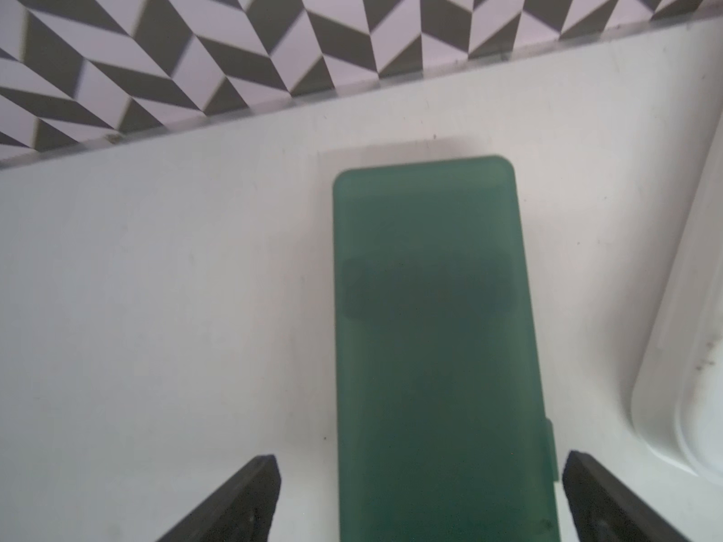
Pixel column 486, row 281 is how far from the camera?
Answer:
0.112 metres from the camera.
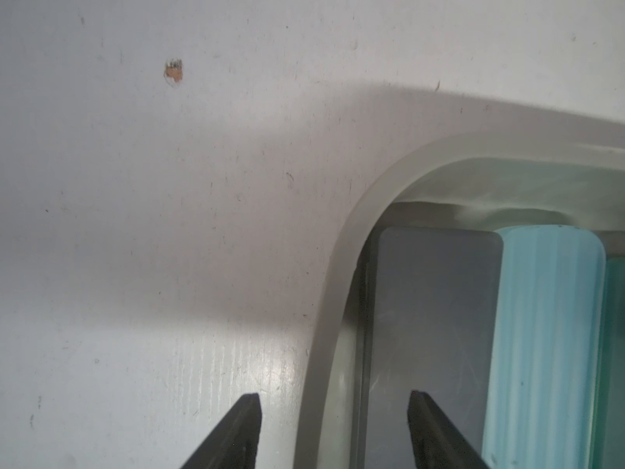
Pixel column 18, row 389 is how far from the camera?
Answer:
0.130 metres from the camera.
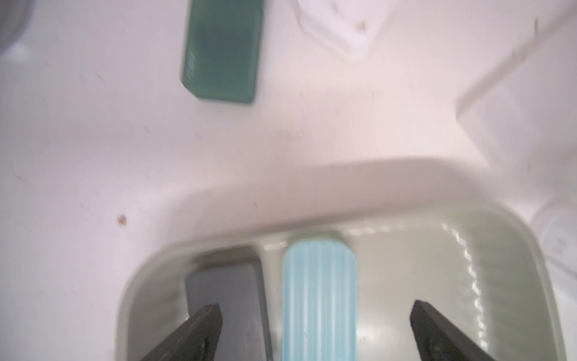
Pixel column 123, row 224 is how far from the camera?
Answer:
0.215 metres from the camera.
